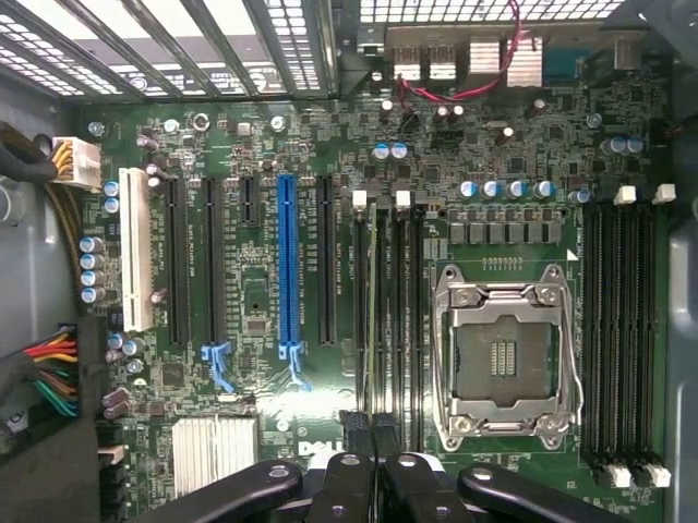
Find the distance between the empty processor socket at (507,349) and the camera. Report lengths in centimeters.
23.4

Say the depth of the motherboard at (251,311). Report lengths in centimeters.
23.8

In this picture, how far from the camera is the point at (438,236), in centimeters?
23.5

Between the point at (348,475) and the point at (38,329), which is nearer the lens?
point at (348,475)

